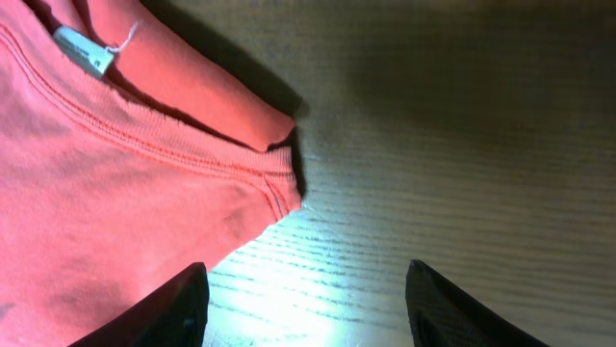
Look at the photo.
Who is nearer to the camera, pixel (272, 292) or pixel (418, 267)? Pixel (418, 267)
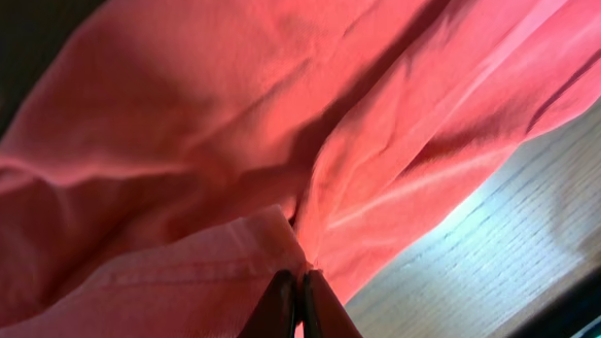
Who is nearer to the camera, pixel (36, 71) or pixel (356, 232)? Pixel (36, 71)
